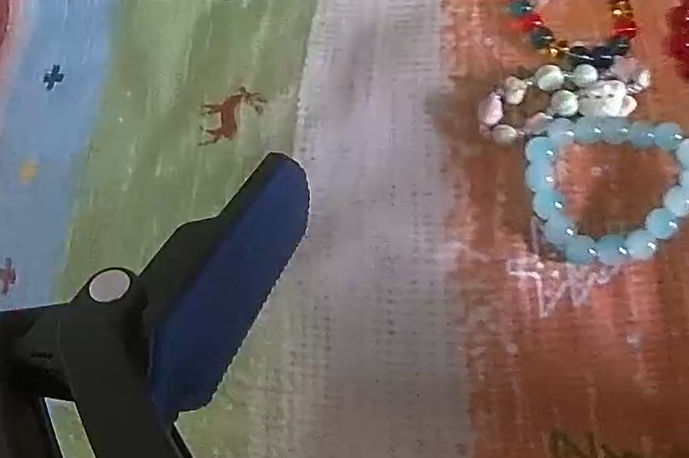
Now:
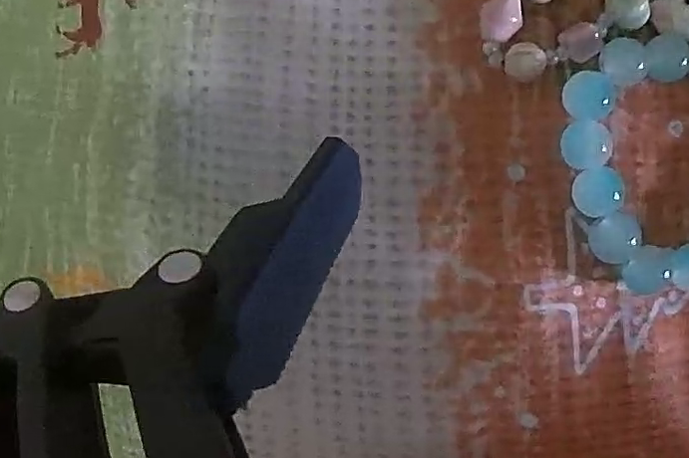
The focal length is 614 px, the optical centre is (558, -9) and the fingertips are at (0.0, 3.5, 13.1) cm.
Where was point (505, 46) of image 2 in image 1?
[492, 127]
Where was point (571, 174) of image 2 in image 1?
[531, 195]
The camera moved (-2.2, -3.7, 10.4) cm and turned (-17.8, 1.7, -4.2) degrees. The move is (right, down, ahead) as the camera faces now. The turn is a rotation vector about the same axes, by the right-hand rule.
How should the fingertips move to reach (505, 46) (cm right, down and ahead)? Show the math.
Match in image 1: (492, 127)
Lens distortion: small
With the camera's turn undone = (492, 127) rotated by (17.8, -1.7, 4.2) degrees = (472, -72)
Shift in y = -72 - 46 = -118 px
Pixels from centre = -72 - (-9) = -63 px
Depth = (focal length * move down - pixels from centre * move ahead) / shift = (614 * (-3.7) - (-63) * 10.4) / (-118) = (-2271.8 - (-655.2)) / (-118) = -1616.6 / (-118) = 13.7 cm
Right of the camera = (x - centre x) * depth / focal length = (505 - 558) * 13.7 / 614 = -1.2 cm
Down from the camera = (y - centre y) * depth / focal length = (46 - (-9)) * 13.7 / 614 = 1.2 cm
From the fingertips = (right, down, depth) - fingertips = (-1.2, 1.2, 13.7) - (0.0, 3.5, 13.1) = (-1.2, -2.3, 0.6) cm
Between the fingers? no
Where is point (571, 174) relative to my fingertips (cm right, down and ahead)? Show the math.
Match in image 1: (531, 195)
Lens distortion: small
With the camera's turn undone = (531, 195) rotated by (17.8, -1.7, 4.2) degrees = (507, -5)
Shift in y = -5 - 174 = -179 px
Pixels from centre = -5 - (-9) = 4 px
Depth = (focal length * move down - pixels from centre * move ahead) / shift = (614 * (-3.7) - 4 * 10.4) / (-179) = (-2271.8 - 41.6) / (-179) = -2313.4 / (-179) = 12.9 cm
Right of the camera ≈ 0.3 cm
Down from the camera ≈ 4.0 cm
From the fingertips = (right, down, depth) - fingertips = (0.3, 4.0, 12.9) - (0.0, 3.5, 13.1) = (0.3, 0.5, -0.2) cm
Between the fingers? yes
